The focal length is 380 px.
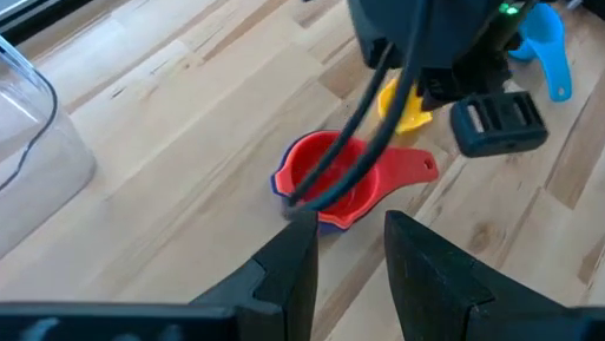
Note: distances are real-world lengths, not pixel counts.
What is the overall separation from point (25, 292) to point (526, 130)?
38.2 centimetres

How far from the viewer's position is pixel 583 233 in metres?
0.390

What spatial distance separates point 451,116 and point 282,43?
249mm

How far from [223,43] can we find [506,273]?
37.7 centimetres

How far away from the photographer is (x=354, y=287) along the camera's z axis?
13.45 inches

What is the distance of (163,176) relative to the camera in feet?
1.173

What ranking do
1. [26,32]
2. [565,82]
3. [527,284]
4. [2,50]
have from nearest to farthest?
[2,50]
[527,284]
[26,32]
[565,82]

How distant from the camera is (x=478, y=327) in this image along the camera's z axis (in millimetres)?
57

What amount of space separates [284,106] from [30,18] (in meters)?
0.264

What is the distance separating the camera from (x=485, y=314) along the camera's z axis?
0.056m

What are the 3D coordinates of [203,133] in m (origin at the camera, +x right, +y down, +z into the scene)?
(-0.096, -0.036, 0.378)

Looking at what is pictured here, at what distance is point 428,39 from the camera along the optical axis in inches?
6.45

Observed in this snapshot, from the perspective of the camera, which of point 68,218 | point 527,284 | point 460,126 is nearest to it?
point 460,126

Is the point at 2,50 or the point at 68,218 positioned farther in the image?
the point at 68,218

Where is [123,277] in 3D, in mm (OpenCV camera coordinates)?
(-147, 88, 323)

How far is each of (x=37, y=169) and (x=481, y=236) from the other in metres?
0.385

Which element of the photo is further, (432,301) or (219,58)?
(219,58)

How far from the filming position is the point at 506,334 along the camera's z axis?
0.164 ft

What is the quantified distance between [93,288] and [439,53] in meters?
0.312

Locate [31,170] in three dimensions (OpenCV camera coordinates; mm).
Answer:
(-187, 0, 271)

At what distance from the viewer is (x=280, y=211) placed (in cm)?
35.9

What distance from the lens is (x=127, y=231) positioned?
337 mm

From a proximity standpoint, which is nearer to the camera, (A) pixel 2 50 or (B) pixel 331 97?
(A) pixel 2 50
